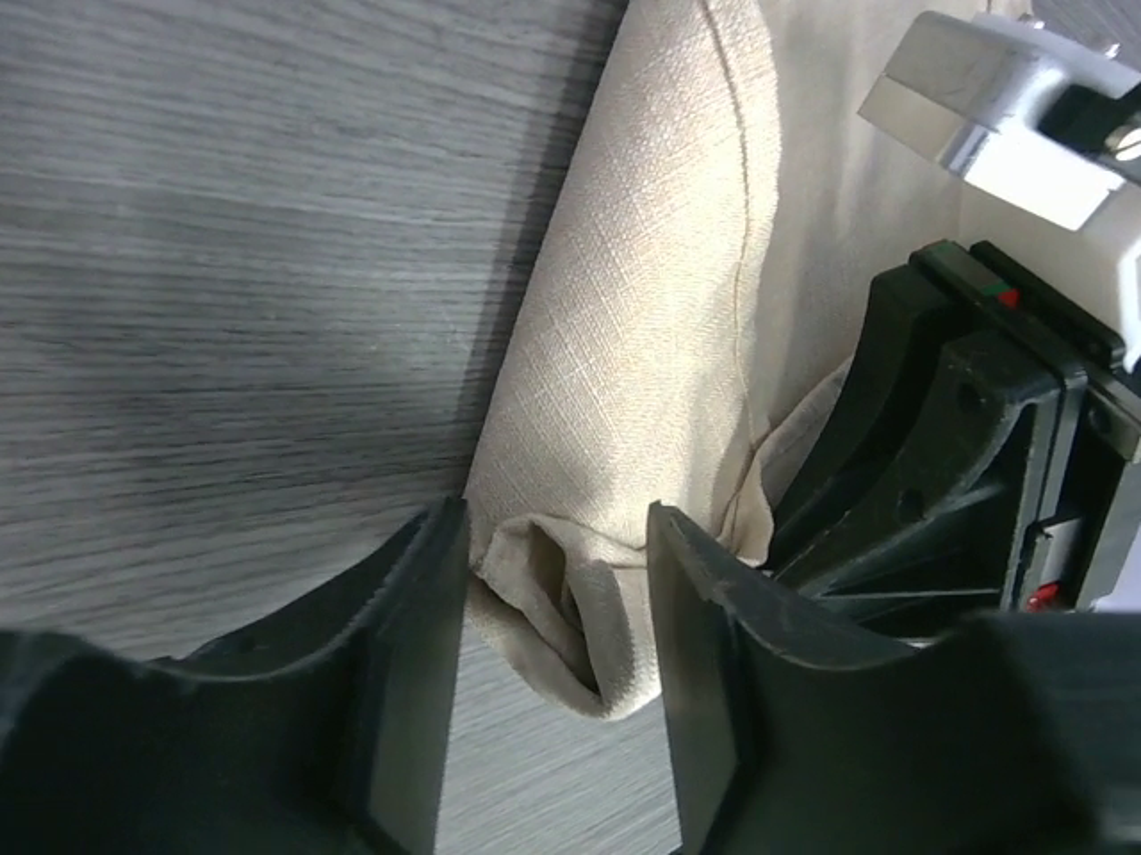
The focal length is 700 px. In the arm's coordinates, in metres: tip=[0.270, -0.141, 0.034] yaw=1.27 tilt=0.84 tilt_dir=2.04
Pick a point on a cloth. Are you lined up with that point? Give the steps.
Cloth: at (696, 303)
Going straight down, the gripper lands at: (513, 493)
Error right in the image ≈ 0.052 m
Error up in the image ≈ 0.039 m
Image right, in the arm's axes = (cos(yaw), sin(yaw)) = (cos(1.27), sin(1.27)) = (0.296, 0.955)
Image up, in the arm's axes = (-sin(yaw), cos(yaw)) = (-0.955, 0.296)
Move = error right × image right + error up × image up = 0.052 × (0.296, 0.955) + 0.039 × (-0.955, 0.296) = (-0.022, 0.061) m
New position = tip + move = (0.270, -0.141) + (-0.022, 0.061) = (0.248, -0.080) m
Distance to move = √((-0.022)² + 0.061²) = 0.065 m
Lined up (within 0.02 m)? 0.065 ≥ 0.02, so no
